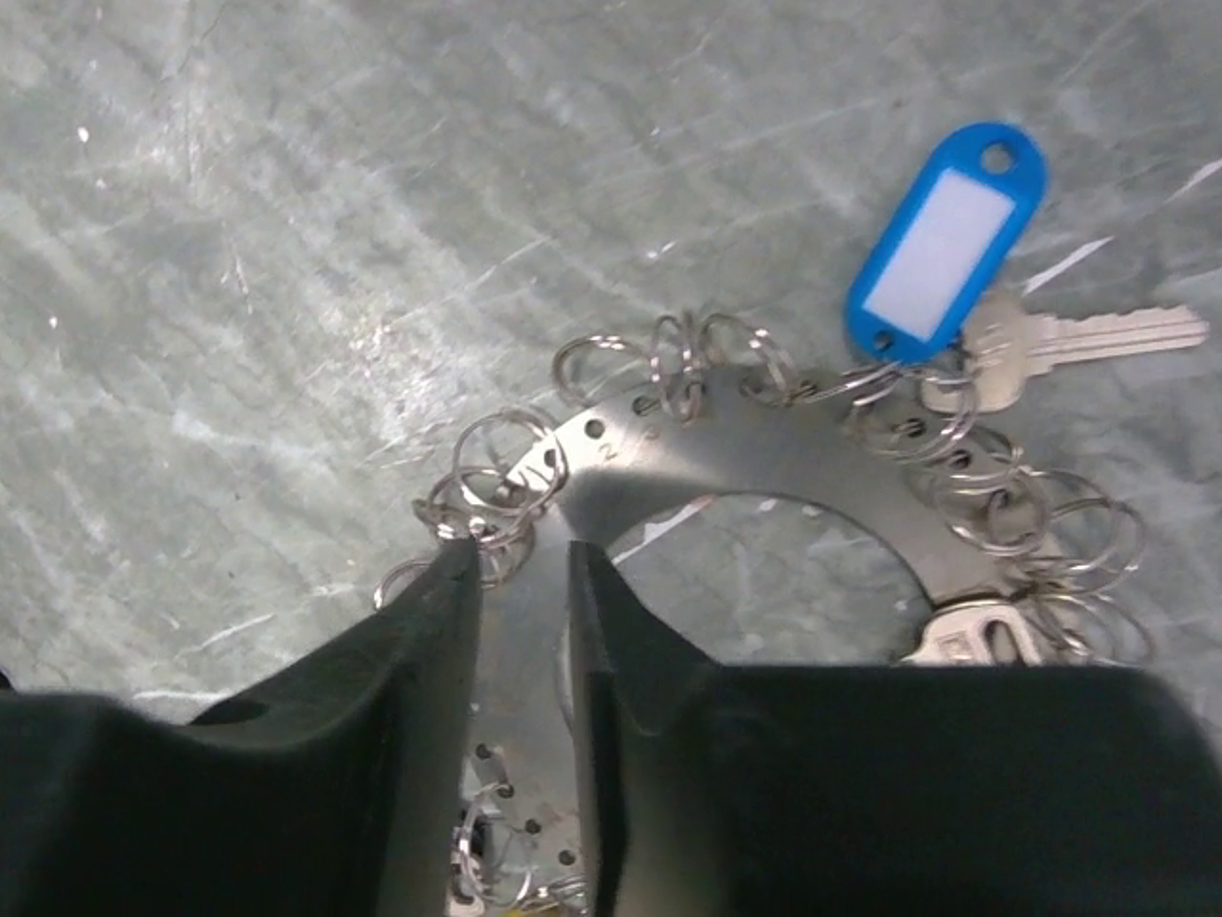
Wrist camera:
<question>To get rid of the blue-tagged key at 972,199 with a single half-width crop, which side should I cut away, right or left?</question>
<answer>right</answer>
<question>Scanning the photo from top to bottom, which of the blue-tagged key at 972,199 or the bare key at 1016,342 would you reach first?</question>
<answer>the blue-tagged key</answer>
